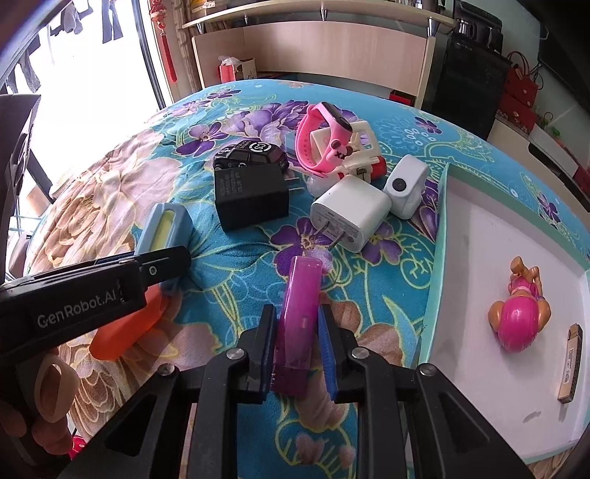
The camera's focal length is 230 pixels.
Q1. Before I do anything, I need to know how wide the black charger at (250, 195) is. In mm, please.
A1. 51 millimetres

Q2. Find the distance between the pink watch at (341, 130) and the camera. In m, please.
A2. 0.136 metres

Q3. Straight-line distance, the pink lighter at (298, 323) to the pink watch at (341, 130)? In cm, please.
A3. 12.6 centimetres

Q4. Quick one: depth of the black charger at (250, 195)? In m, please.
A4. 0.144 metres

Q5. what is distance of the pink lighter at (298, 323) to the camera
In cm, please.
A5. 11.6 centimetres

